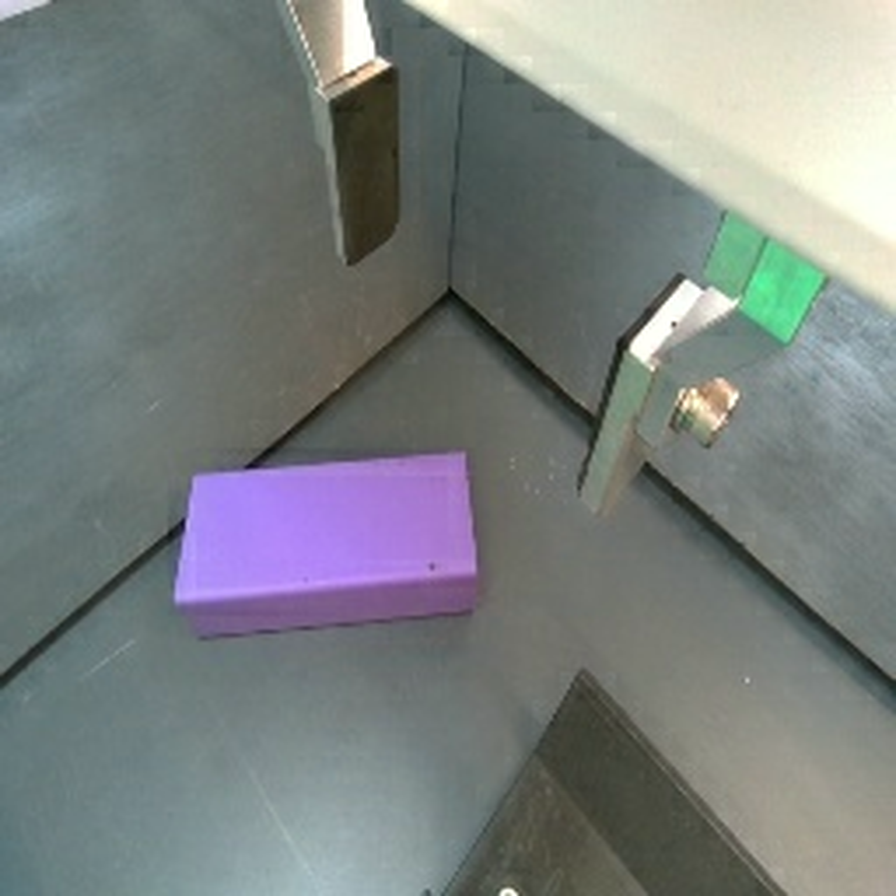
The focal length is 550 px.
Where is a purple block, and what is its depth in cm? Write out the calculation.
Location: (369, 540)
Endpoints: (183, 557), (469, 532)
Size in the image = √((469 - 183)² + (557 - 532)²) = 287 px
True size ≈ 14.6 cm
Distance = focal length × true size / size in the image = 550 × 14.6 / 287 = 28.0 cm
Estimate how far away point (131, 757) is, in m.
0.27
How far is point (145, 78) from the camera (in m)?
0.30
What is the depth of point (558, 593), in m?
0.31
